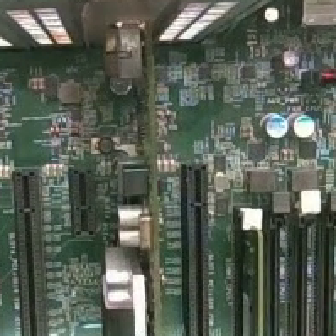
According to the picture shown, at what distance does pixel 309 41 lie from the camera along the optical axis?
0.815ft

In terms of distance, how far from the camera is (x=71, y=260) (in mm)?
248

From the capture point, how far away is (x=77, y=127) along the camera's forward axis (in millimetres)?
244

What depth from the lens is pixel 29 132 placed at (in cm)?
24.3

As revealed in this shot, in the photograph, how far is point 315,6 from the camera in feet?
0.76

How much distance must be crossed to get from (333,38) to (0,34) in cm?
12.1

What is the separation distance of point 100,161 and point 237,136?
51mm

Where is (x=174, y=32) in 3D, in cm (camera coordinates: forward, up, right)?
(21.0, 4.2, 0.2)

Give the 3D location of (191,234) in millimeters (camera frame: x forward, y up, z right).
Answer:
(247, -25, 8)

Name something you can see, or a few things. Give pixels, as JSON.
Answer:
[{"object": "gpu", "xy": [132, 297]}]

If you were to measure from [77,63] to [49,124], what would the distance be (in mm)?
24

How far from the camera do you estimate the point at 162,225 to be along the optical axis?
24.8cm

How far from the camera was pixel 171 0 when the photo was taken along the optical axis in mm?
143

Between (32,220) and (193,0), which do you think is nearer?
(193,0)

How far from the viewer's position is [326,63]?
0.822ft

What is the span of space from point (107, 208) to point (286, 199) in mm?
65
